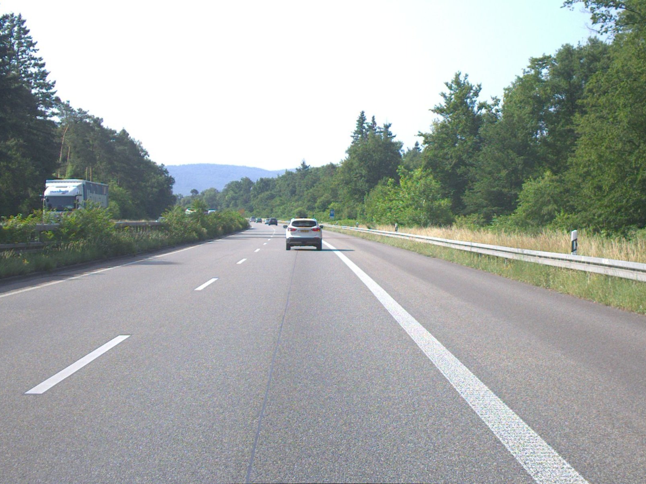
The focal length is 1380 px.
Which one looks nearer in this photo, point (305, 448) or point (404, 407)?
point (305, 448)

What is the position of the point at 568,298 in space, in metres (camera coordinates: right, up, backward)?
(4.54, -1.04, -25.61)

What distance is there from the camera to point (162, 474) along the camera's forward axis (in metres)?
8.13

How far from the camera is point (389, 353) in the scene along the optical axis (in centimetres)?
1543

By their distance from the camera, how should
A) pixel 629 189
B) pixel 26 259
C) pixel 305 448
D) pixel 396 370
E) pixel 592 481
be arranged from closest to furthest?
pixel 592 481 → pixel 305 448 → pixel 396 370 → pixel 26 259 → pixel 629 189

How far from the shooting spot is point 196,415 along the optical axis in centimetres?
1055

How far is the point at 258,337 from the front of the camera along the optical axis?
1728 cm

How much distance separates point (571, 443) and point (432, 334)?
8.60m

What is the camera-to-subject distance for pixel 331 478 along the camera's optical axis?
26.1ft

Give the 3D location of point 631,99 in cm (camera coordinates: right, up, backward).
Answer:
(1460, 671, -6543)

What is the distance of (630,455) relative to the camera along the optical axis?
348 inches

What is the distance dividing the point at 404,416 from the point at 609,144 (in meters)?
61.6

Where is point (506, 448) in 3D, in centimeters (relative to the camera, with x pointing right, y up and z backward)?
(119, -134, -902)

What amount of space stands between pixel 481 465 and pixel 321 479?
1183 millimetres

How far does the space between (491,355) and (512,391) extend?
3090 mm

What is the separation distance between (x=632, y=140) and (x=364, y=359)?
61.5 metres

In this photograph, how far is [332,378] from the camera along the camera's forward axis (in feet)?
42.3

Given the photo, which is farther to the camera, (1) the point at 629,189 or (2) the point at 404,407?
(1) the point at 629,189

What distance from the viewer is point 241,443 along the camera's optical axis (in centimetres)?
917

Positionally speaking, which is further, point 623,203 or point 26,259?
point 623,203

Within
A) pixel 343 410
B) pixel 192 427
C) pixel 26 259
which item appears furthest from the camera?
pixel 26 259

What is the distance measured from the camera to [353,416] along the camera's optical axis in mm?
10629

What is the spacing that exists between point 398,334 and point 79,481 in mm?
9982
